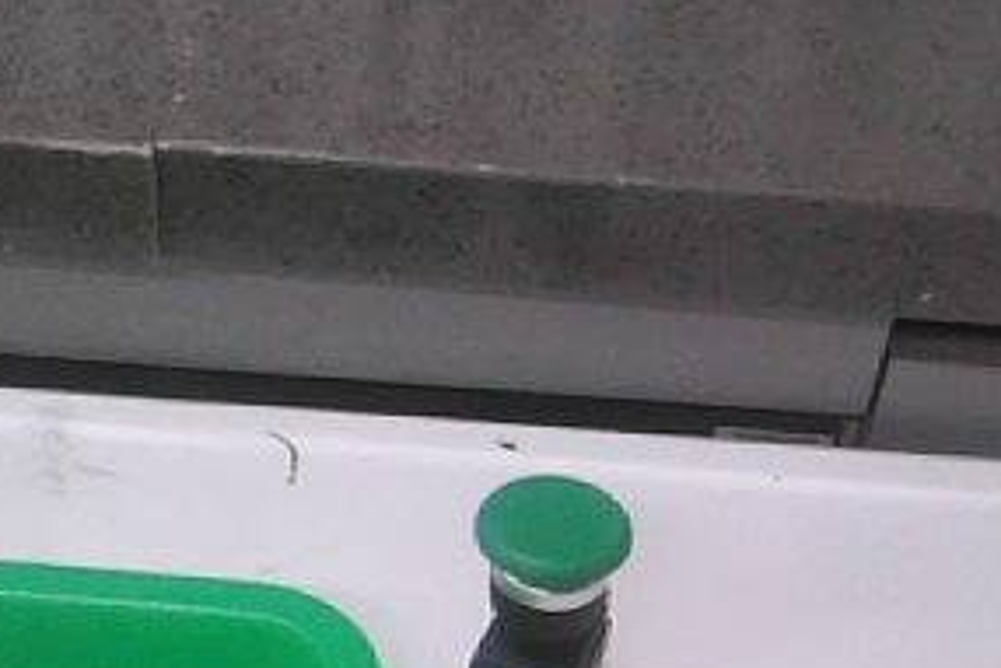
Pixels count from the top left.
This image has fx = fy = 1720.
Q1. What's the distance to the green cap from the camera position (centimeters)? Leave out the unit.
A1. 40.9

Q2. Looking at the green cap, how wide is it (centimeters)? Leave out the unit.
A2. 3.7

